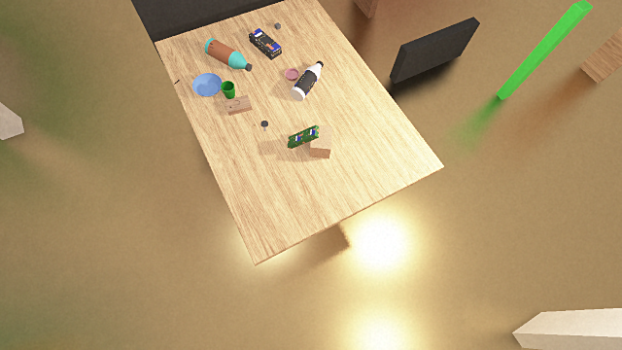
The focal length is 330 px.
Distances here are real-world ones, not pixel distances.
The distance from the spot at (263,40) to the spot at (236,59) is 6 inches.
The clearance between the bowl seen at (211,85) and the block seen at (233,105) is 2 inches.
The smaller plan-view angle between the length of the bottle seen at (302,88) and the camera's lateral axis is 60°.
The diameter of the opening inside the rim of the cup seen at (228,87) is 2 inches.
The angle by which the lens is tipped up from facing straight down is 25°.
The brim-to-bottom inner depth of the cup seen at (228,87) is 2 inches.
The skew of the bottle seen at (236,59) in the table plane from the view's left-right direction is 33°.
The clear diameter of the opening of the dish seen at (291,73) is 2 inches.
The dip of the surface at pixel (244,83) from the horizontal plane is 0°.
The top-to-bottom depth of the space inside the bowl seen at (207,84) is 1 inch.
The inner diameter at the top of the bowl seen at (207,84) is 4 inches.
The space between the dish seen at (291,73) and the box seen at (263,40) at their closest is 4 inches.
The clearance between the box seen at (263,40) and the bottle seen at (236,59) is 4 inches.
